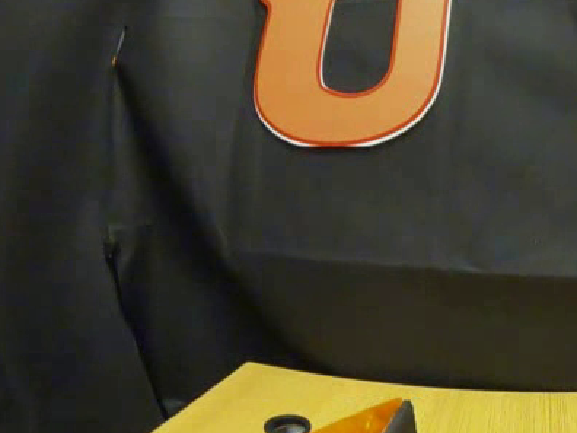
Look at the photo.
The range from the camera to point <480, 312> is 18.5 in.
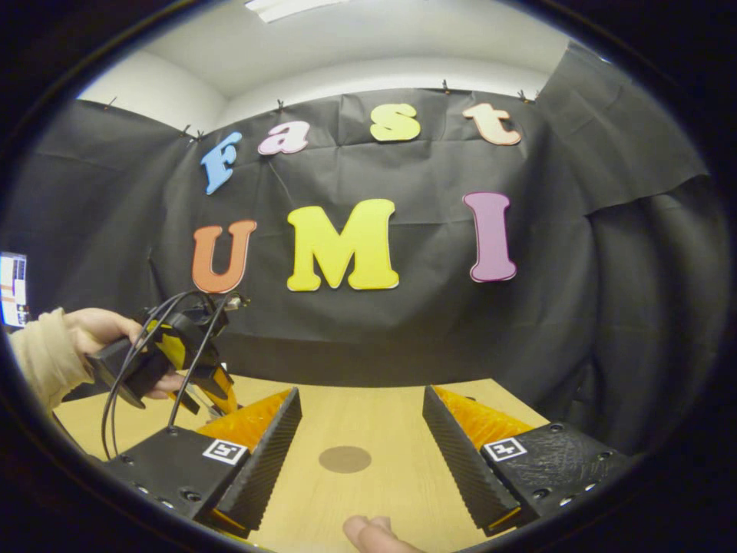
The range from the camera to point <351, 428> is 18.2 in.
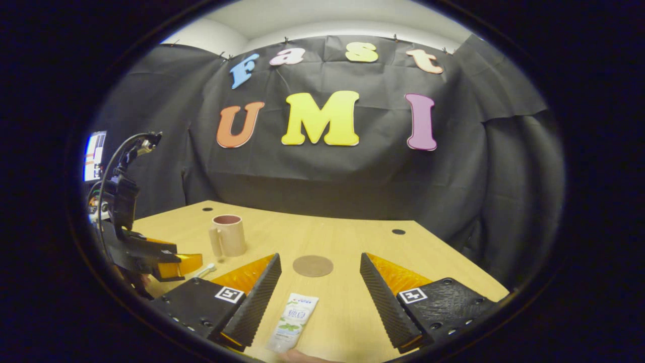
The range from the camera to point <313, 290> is 10.0 in.
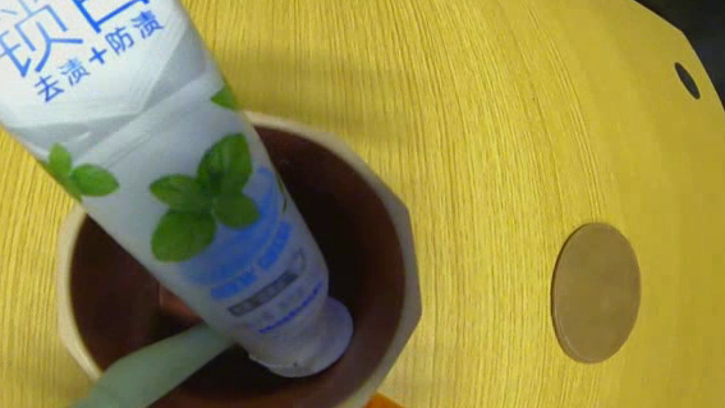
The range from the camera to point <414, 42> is 8.4 in.
